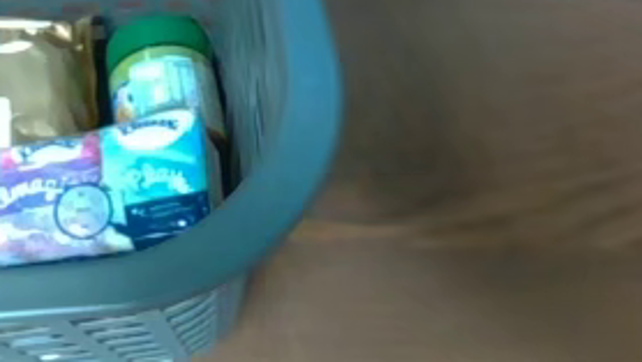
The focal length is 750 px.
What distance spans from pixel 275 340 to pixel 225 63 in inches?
6.87

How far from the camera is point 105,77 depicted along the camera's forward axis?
0.478 metres

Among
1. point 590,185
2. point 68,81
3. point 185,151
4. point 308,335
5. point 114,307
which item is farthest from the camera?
point 590,185

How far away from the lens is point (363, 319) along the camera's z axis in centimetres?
48.0

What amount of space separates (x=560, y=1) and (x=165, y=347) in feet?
1.293

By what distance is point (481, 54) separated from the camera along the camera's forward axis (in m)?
0.569

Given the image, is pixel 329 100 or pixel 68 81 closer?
pixel 329 100

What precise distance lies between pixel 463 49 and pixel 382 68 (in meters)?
0.060

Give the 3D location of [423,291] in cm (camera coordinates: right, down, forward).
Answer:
(6.4, 7.2, 48.9)

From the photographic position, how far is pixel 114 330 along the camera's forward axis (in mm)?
310

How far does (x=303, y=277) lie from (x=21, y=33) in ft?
0.760

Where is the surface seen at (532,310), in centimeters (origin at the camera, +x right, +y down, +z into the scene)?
(13.1, 8.2, 48.6)

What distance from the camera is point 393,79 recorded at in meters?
0.557

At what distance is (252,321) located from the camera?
18.75 inches

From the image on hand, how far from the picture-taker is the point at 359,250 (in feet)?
1.641

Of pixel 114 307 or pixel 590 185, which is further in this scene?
pixel 590 185

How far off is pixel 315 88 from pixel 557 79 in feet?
1.255

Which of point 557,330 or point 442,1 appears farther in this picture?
point 442,1

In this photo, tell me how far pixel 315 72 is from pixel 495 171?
0.329m

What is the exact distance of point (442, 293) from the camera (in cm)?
48.8

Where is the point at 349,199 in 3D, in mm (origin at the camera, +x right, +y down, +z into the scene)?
(18, 13, 515)

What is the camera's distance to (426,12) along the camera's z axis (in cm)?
58.3

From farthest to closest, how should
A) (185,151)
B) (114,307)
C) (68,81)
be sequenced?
(68,81) → (185,151) → (114,307)
